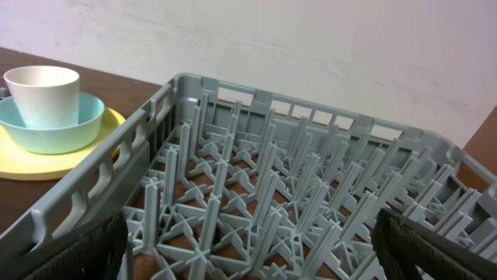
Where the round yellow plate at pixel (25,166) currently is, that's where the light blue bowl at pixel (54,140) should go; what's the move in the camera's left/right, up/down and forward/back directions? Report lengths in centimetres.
3.0 centimeters left / 3.0 centimeters down / 0.7 centimeters back
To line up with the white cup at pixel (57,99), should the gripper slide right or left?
left
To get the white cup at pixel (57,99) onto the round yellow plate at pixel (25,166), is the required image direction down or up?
down
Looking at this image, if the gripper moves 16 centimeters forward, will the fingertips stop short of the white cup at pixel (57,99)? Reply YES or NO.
YES
